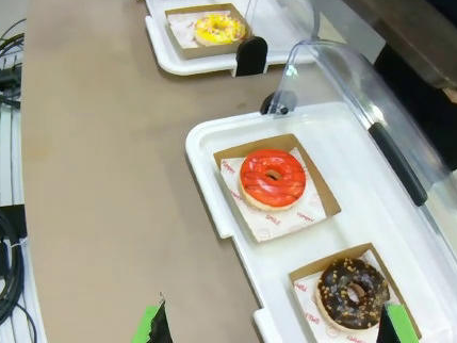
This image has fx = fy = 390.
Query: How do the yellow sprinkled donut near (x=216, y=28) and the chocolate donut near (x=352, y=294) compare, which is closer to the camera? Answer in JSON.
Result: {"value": "chocolate donut"}
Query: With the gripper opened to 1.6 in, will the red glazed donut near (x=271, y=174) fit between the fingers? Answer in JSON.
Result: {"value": false}
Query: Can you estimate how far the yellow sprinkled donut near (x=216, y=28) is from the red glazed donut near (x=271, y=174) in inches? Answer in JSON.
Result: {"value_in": 13.3}
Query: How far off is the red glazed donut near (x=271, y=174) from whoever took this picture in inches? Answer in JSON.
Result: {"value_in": 20.2}
